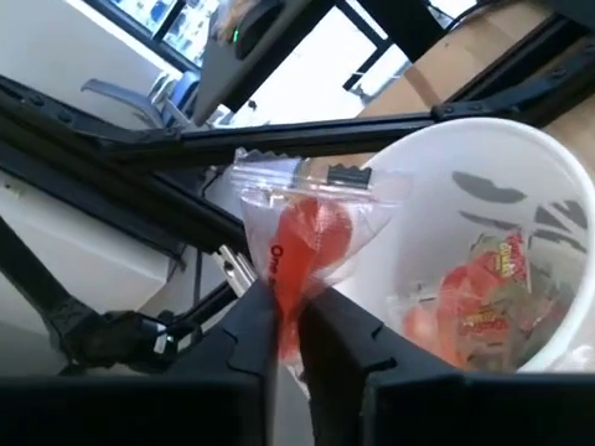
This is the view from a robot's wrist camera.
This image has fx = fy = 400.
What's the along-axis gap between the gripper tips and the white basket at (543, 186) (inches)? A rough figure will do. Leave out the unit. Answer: 4
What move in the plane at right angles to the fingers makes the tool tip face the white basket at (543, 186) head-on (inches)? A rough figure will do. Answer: 5 right and 0 up
